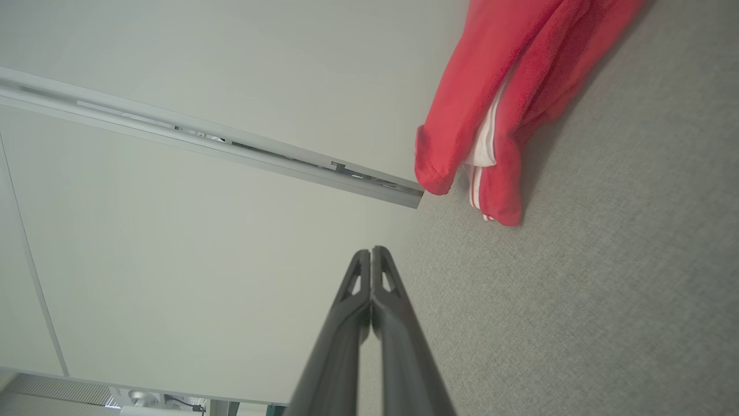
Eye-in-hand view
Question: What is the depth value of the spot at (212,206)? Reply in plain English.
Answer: The camera is separated from the spot at (212,206) by 28.1 inches.

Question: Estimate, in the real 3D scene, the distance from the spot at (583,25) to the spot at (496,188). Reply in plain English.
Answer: The spot at (496,188) lies at a distance from the spot at (583,25) of about 4.5 inches.

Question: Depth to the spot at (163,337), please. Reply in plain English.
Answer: Measured from the camera, the spot at (163,337) is 33.9 inches away.

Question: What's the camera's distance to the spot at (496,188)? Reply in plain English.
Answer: The spot at (496,188) appears at a camera distance of 8.5 inches.

